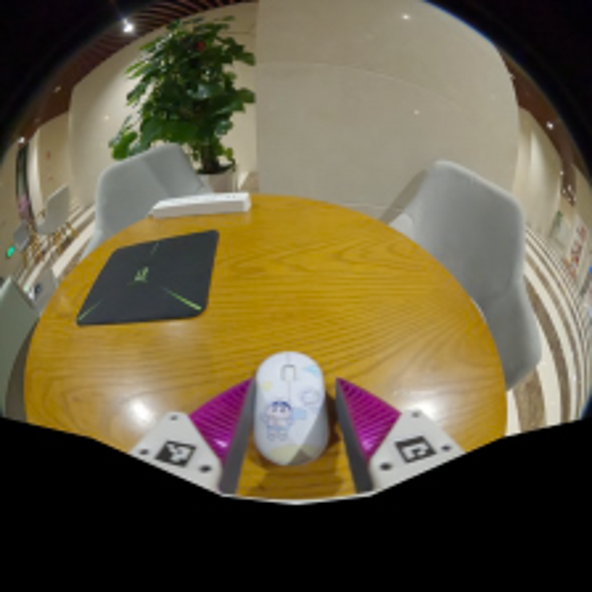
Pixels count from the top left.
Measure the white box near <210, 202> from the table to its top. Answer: It stands 30 mm high.
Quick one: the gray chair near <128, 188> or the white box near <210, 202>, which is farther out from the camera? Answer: Farther: the gray chair
